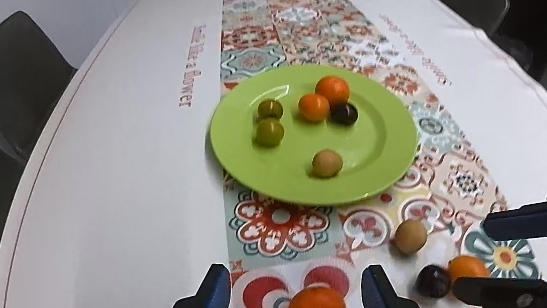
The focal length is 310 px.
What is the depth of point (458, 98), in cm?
39.0
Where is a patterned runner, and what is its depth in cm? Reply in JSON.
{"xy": [300, 18], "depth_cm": 54.0}
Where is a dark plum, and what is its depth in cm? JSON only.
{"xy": [432, 281], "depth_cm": 21.4}
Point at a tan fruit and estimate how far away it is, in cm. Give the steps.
Pixel: (411, 236)
Endpoints: (396, 250), (423, 223)
Size in the image = sqrt((423 - 396)^2 + (250 - 223)^2) = 38 px
Actual size ≈ 3.1 cm
Distance = focal length * actual size / size in the image = 310 * 3.1 / 38 = 25.3 cm
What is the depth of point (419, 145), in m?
0.328
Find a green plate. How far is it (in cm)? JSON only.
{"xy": [380, 153], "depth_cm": 30.3}
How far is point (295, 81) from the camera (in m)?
0.372
